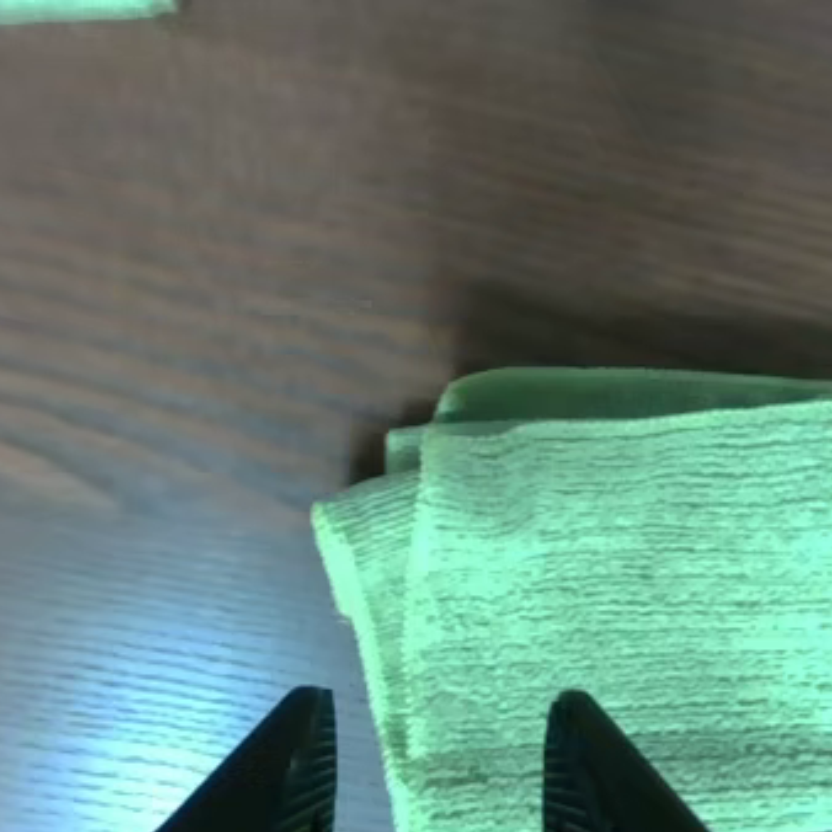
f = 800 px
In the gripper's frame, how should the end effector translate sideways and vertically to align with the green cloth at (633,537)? 2.1 inches to the right, then 1.7 inches down
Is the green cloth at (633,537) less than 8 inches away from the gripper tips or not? yes
